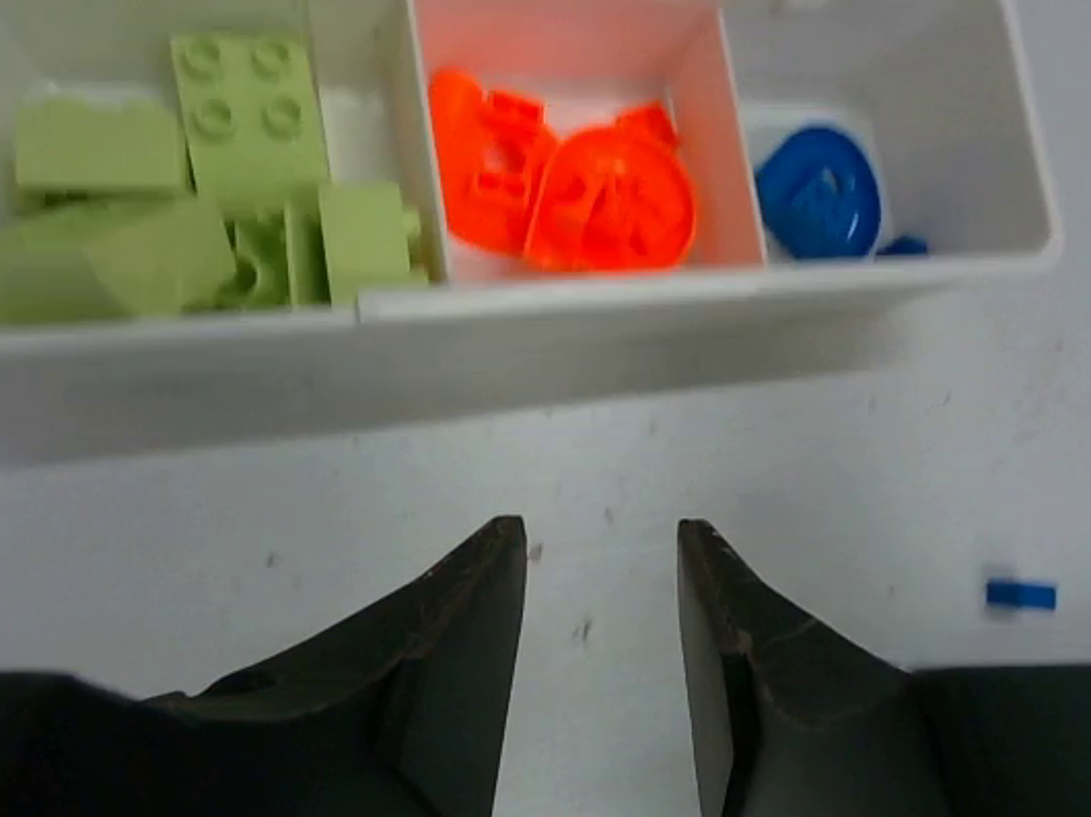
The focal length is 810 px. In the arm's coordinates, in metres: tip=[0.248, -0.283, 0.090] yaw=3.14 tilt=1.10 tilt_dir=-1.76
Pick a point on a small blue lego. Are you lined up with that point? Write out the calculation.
Small blue lego: pixel (1019, 595)
Where the gripper would land, going straight down: (517, 557)
Error right in the picture ≈ 0.171 m
Error up in the picture ≈ -0.013 m
Picture right, in the arm's axes = (cos(yaw), sin(yaw)) = (cos(3.14), sin(3.14)) = (-1.000, 0.002)
Picture up, in the arm's axes = (-sin(yaw), cos(yaw)) = (-0.002, -1.000)
Move = error right × picture right + error up × picture up = 0.171 × (-1.000, 0.002) + (-0.013) × (-0.002, -1.000) = (-0.171, 0.013) m
New position = tip + move = (0.248, -0.283) + (-0.171, 0.013) = (0.077, -0.270) m
Distance to move = √((-0.171)² + 0.013²) = 0.171 m
Lined up (within 0.02 m)? 0.171 ≥ 0.02, so no
